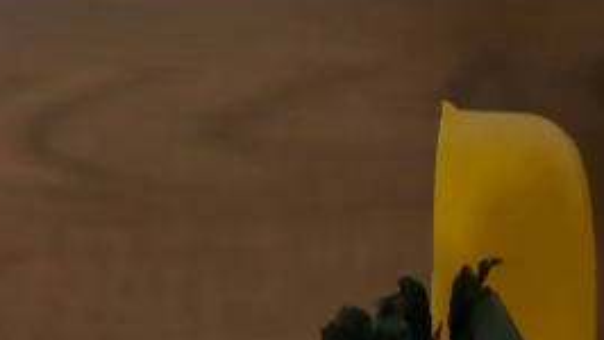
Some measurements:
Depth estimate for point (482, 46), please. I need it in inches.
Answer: about 16.7 inches
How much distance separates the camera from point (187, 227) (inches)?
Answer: about 16.4 inches
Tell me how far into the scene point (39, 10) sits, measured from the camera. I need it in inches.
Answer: about 19.2 inches
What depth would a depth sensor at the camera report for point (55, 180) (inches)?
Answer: about 17.3 inches
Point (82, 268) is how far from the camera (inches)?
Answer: about 16.4 inches
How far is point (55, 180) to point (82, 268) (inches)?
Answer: about 2.2 inches
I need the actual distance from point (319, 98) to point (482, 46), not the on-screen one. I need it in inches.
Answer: about 4.0 inches
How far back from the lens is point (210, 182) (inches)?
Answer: about 16.7 inches
